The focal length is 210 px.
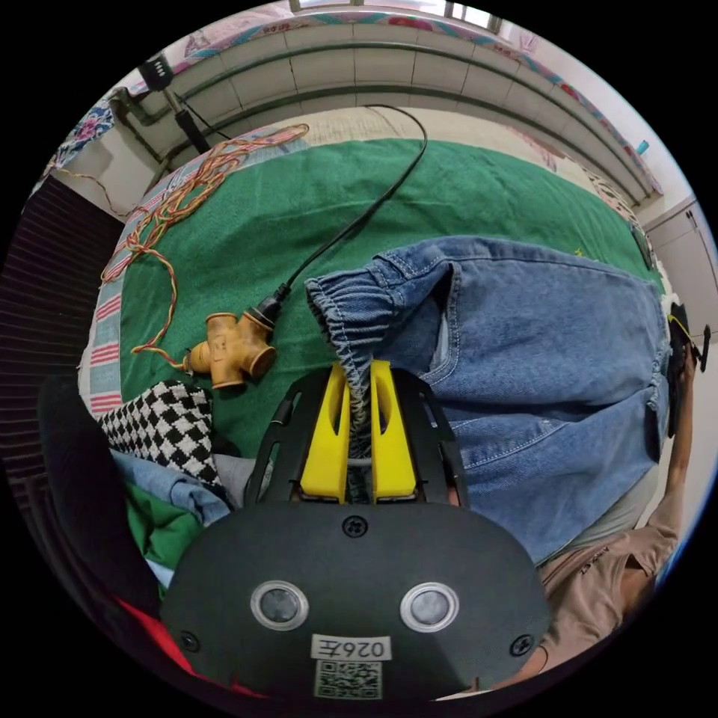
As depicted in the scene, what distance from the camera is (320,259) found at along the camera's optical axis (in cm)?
21.8

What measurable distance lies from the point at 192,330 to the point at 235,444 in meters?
0.15

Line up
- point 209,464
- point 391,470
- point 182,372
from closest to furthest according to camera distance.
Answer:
point 391,470 < point 209,464 < point 182,372

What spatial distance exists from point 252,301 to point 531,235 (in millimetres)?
406

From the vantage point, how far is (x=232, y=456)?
178 millimetres

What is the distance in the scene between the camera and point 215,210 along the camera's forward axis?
8.34 inches

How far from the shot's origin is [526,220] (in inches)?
8.58

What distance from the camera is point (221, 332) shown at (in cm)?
18.2

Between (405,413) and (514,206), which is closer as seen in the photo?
(405,413)

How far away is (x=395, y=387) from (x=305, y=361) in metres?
0.13

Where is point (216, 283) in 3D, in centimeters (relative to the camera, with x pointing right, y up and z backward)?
(-18.3, 10.4, -21.8)

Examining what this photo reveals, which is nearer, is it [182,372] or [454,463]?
[454,463]

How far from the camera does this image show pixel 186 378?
0.21 metres

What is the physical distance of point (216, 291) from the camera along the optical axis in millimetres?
218

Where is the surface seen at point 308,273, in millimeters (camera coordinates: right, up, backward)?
(-58, 103, -217)

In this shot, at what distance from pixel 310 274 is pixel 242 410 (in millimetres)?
168

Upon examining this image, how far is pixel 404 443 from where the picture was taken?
76 mm

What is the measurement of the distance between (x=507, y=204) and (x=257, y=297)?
0.38m

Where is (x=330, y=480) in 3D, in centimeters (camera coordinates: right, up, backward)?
(-1.0, -3.8, -6.4)

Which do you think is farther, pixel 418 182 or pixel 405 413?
pixel 418 182

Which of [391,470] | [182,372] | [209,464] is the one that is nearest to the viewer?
[391,470]

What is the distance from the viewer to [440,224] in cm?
22.1

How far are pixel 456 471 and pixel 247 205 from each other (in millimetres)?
350
